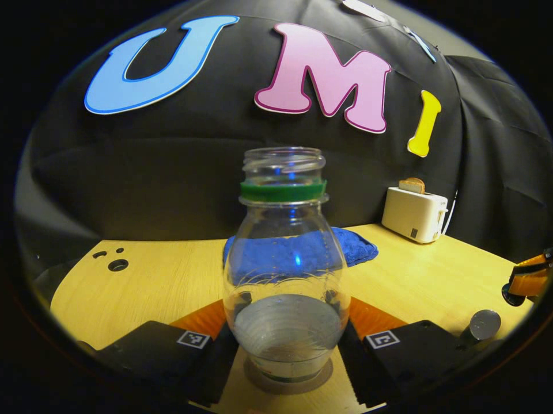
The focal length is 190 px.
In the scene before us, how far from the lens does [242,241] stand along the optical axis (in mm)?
83

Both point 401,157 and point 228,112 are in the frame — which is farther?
point 401,157

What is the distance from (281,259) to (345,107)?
399 mm

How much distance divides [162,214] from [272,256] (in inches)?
13.51

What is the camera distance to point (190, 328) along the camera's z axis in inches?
2.83

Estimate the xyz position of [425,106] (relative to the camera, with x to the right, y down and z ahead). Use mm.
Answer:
(479, -383, 358)

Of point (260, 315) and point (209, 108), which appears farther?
point (209, 108)

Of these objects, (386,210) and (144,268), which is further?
(386,210)

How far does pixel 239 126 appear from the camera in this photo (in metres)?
0.296

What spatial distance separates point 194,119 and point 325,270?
1.070ft

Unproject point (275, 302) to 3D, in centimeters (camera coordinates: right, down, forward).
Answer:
(-0.1, 4.8, 7.2)

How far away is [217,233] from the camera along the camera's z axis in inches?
15.25

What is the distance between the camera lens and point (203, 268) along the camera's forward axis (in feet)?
1.023

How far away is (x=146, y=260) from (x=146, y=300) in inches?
4.56

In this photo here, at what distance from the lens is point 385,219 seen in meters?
0.530

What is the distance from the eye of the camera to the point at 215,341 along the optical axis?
6.3cm

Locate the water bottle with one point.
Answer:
(286, 270)

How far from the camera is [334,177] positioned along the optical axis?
1.320ft
